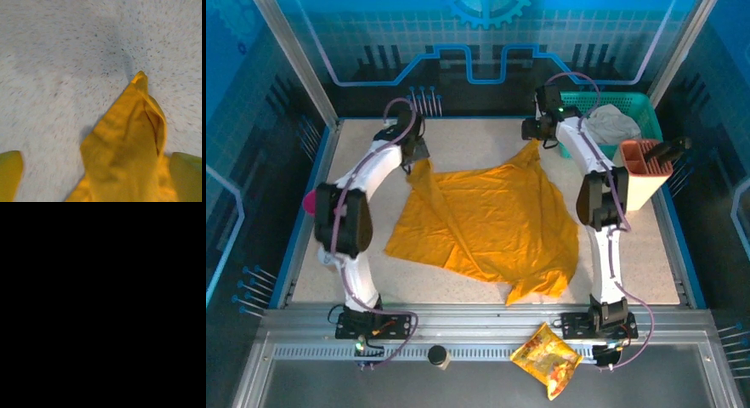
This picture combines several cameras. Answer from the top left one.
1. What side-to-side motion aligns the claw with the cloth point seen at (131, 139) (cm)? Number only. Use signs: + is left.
-4.4
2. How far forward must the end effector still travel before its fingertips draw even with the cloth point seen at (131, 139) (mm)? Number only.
91
